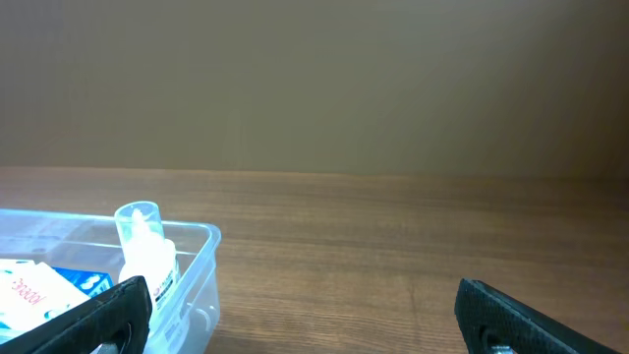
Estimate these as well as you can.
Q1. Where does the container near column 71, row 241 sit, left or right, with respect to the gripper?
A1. Left.

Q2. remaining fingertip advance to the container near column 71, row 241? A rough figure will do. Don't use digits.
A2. Two hundred one millimetres.

